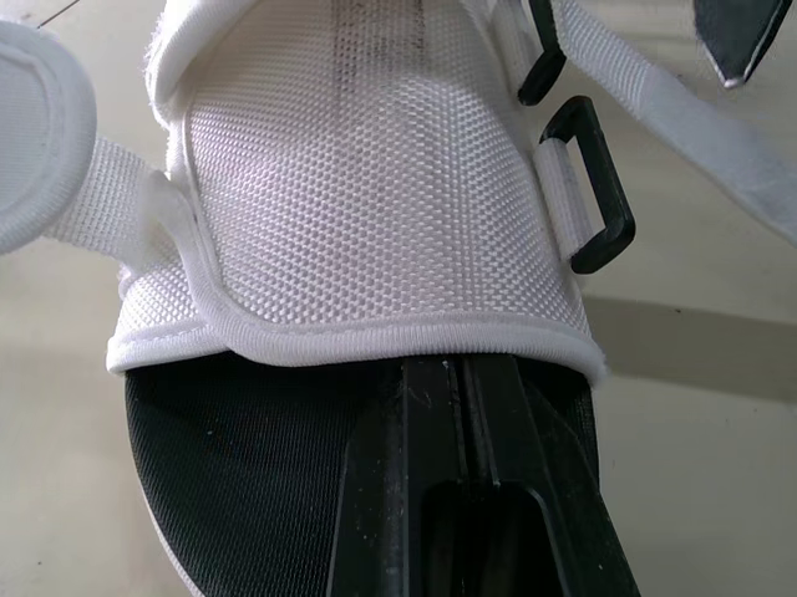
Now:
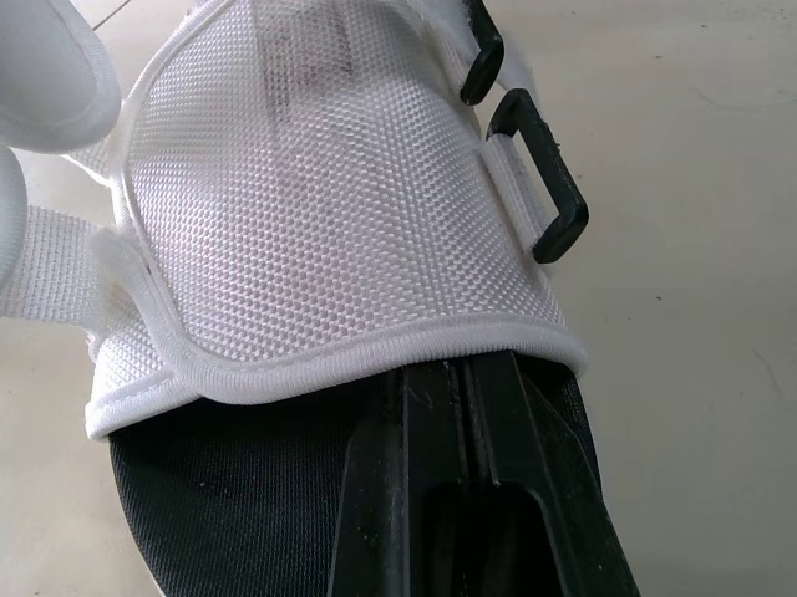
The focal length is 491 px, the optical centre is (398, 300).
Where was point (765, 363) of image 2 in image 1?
[770, 374]
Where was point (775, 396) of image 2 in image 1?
[778, 404]
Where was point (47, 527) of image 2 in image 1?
[50, 475]
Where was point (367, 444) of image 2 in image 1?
on the gripper
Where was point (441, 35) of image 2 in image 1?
[510, 26]
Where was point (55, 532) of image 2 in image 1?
[58, 481]
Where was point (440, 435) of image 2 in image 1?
on the gripper
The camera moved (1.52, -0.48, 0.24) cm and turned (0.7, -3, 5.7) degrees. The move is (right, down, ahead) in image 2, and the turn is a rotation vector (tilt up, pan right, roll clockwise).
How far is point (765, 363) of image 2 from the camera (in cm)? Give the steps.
Match in image 1: (770, 374)
Lens distortion: small
Without the rotation = (770, 374) rotated by (-0.7, 3, -5.7) degrees = (819, 343)
Disparity in x = 819 - 765 = 54 px
Pixels from centre = 819 - 398 = 421 px
Depth = (focal length * move right - pixels from centre * move ahead) / disparity = (491 * 1.52 - 421 * 0.24) / 54 = (746.32 - 101.04) / 54 = 645.28 / 54 = 11.9 cm
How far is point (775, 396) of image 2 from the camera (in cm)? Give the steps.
Match in image 1: (778, 404)
Lens distortion: small
Without the rotation = (778, 404) rotated by (-0.7, 3, -5.7) degrees = (831, 374)
Disparity in x = 831 - 775 = 56 px
Pixels from centre = 831 - 398 = 433 px
Depth = (focal length * move right - pixels from centre * move ahead) / disparity = (491 * 1.52 - 433 * 0.24) / 56 = (746.32 - 103.92) / 56 = 642.4 / 56 = 11.5 cm
